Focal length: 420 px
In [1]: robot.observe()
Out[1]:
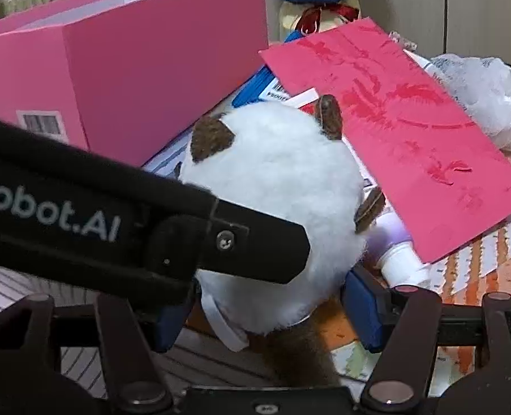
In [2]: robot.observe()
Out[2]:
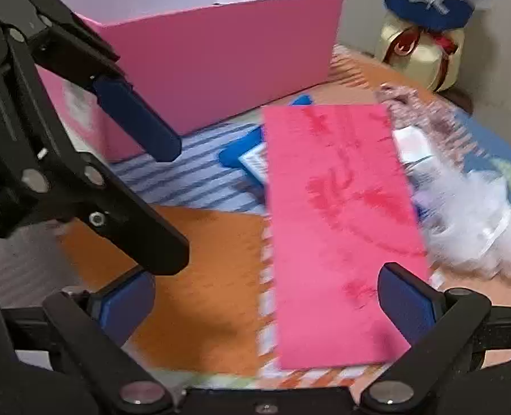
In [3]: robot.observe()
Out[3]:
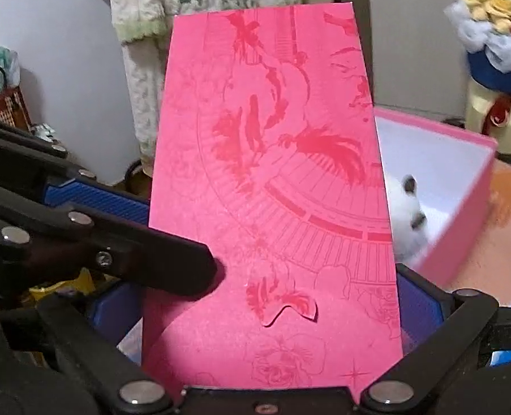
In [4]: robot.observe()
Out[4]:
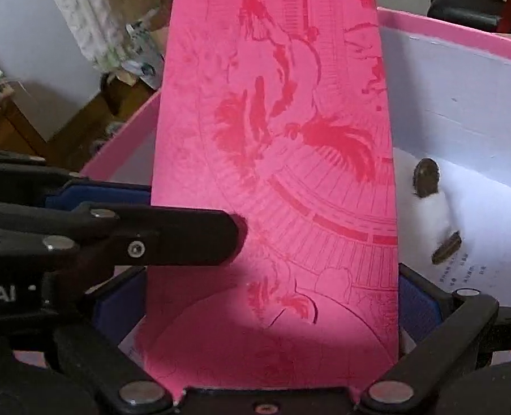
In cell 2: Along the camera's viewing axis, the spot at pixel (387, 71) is 57.0 cm out.
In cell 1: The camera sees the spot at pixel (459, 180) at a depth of 19.8 cm.
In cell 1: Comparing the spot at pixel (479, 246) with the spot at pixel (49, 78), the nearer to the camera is the spot at pixel (479, 246).
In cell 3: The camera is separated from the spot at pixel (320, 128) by 14.5 cm.
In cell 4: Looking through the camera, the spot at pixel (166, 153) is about 14.8 cm away.
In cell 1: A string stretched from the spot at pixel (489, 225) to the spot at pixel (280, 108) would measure 12.3 cm.
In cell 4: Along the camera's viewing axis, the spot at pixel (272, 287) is 12.9 cm out.
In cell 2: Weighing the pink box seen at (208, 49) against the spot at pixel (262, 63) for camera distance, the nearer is the pink box seen at (208, 49).
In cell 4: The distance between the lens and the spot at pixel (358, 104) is 13.9 cm.
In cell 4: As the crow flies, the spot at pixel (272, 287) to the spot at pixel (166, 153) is 6.0 cm.
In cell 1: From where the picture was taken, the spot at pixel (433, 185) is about 19.8 cm away.
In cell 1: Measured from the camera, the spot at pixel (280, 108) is 14.3 cm away.
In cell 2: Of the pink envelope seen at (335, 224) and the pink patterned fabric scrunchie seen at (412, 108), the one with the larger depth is the pink patterned fabric scrunchie.
